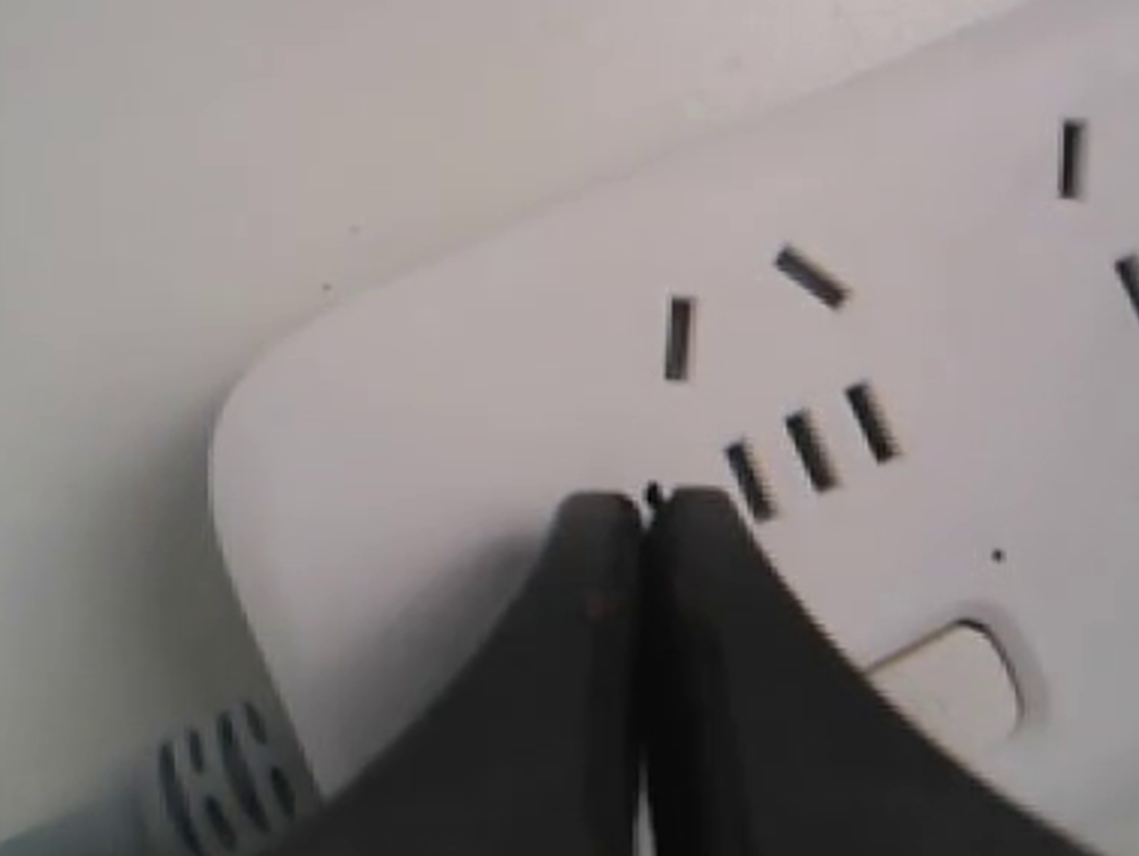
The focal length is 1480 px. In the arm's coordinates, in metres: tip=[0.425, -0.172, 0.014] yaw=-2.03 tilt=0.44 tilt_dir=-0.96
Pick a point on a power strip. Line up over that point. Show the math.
Power strip: pixel (1119, 348)
Where the gripper would land: (564, 576)
Offset right in the picture ≈ 0.049 m
Offset up in the picture ≈ 0.025 m
Picture right, in the arm's axes = (cos(yaw), sin(yaw)) = (cos(-2.03), sin(-2.03)) = (-0.443, -0.896)
Picture up, in the arm's axes = (-sin(yaw), cos(yaw)) = (0.896, -0.443)
Move = offset right · picture right + offset up · picture up = 0.049 · (-0.443, -0.896) + 0.025 · (0.896, -0.443) = (0.001, -0.055) m
New position = tip + move = (0.425, -0.172) + (0.001, -0.055) = (0.426, -0.227) m
Distance to move = √(0.001² + (-0.055)²) = 0.055 m
Lined up already (within 0.02 m)? 0.055 ≥ 0.02, so no
